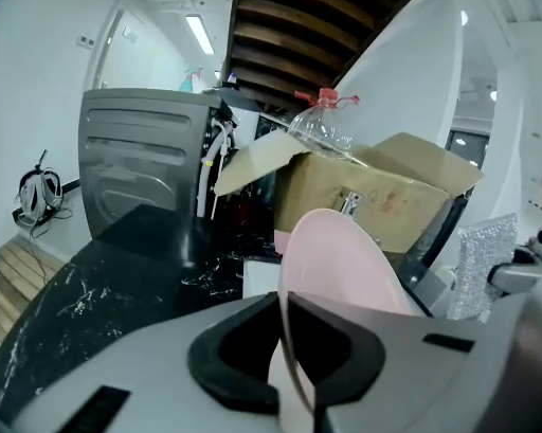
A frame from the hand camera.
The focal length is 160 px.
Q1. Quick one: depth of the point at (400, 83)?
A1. 742 millimeters.

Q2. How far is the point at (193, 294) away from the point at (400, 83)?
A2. 1597 millimeters.

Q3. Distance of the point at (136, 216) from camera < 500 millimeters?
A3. Yes.

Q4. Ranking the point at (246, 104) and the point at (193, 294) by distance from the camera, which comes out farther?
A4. The point at (246, 104).

